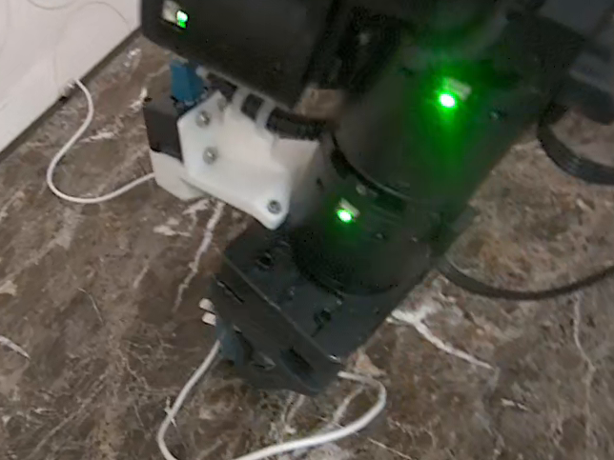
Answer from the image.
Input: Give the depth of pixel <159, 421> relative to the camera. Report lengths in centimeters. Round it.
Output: 34 centimeters
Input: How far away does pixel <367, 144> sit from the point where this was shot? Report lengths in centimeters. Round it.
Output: 22 centimeters
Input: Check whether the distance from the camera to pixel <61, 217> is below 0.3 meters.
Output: no
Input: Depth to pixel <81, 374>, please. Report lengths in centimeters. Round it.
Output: 36 centimeters
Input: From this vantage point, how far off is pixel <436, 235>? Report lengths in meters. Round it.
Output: 0.26 meters
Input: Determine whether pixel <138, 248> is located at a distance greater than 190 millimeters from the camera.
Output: yes
